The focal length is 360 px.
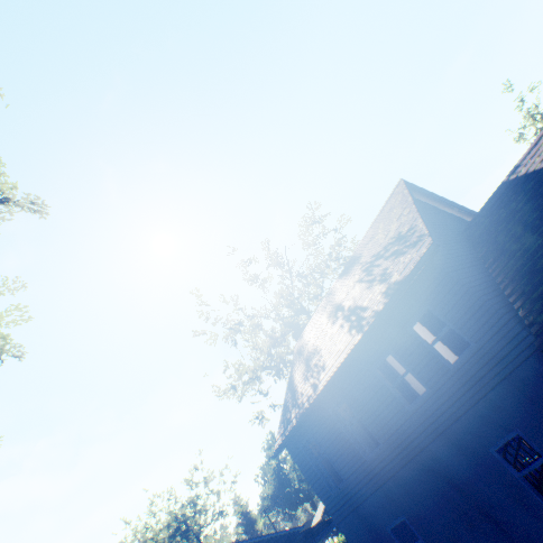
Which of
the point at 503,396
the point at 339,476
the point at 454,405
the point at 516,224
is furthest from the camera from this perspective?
the point at 339,476

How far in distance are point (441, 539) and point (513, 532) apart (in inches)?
86.9

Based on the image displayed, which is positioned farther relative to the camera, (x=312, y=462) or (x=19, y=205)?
(x=312, y=462)

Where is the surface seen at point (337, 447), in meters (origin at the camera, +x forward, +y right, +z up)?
(13.47, 2.44, -6.46)

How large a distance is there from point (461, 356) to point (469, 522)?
4.72 metres

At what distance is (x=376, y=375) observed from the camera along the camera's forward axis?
1195 centimetres

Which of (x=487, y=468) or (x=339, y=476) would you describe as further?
(x=339, y=476)

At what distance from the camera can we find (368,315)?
12.1 meters

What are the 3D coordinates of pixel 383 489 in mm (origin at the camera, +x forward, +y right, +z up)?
(12219, 3732, -7257)

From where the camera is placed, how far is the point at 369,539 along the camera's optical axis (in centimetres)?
1282

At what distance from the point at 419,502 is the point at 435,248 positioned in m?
7.88

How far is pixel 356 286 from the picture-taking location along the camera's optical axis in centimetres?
1499

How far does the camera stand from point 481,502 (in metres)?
10.00

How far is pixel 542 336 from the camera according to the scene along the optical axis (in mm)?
8573

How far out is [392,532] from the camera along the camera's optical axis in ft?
39.9

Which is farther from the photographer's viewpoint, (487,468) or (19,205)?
(19,205)

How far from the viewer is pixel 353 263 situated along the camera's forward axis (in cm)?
1709

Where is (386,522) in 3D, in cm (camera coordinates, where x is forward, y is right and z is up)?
(1225, 384, -834)

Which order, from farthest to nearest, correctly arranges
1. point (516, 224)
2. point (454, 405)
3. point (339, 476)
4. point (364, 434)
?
point (339, 476) > point (364, 434) > point (516, 224) > point (454, 405)

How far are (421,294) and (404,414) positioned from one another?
3.88 meters

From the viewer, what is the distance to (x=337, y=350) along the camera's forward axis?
535 inches

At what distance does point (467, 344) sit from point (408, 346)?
5.16 ft

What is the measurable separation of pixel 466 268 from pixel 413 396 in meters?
4.30
